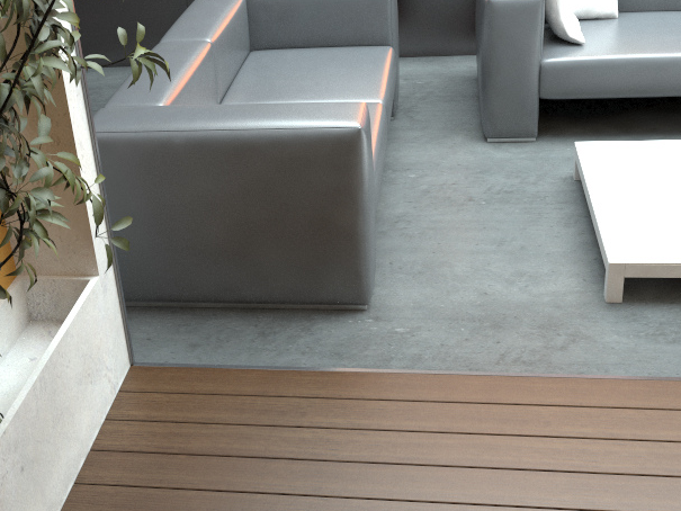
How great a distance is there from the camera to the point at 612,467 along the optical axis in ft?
8.55

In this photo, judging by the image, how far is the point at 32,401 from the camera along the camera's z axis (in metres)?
2.35

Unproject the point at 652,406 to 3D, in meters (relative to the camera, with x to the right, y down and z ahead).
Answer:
(0.84, 0.41, 2.82)

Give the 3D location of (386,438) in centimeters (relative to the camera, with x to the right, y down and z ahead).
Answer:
(12, 49, 274)

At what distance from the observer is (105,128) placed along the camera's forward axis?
10.2 ft

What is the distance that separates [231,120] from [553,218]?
4.59ft

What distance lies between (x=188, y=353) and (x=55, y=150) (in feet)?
2.78

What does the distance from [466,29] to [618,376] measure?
3.10 metres

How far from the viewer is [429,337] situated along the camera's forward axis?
125 inches

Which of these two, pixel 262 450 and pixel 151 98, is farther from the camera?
pixel 151 98

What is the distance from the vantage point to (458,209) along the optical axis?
3963 mm

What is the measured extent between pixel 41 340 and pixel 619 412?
1.61m

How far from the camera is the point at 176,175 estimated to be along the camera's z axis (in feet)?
10.3

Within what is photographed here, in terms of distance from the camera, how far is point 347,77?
4249 mm

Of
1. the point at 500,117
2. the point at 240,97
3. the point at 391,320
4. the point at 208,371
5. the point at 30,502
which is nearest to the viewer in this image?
the point at 30,502

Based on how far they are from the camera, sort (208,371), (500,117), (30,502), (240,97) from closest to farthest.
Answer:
1. (30,502)
2. (208,371)
3. (240,97)
4. (500,117)

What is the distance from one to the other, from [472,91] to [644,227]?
1.89m

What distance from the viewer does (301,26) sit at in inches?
183

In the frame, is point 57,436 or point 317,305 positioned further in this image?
point 317,305

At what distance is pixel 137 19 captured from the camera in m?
5.73

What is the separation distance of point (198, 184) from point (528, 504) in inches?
54.4

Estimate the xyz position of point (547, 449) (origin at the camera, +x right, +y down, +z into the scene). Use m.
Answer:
(0.54, 0.51, 2.68)

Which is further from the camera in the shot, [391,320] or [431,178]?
[431,178]
